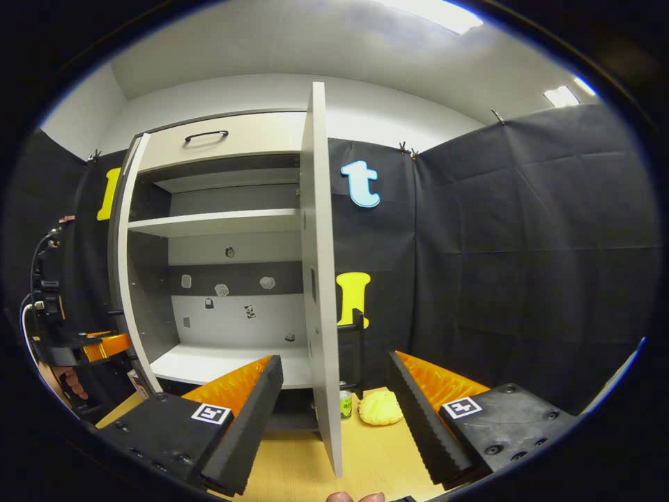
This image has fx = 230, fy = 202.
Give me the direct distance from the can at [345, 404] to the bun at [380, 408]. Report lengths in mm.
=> 116mm.
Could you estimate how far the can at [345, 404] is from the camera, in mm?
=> 570mm.
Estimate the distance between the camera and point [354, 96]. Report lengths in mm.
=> 1216mm.
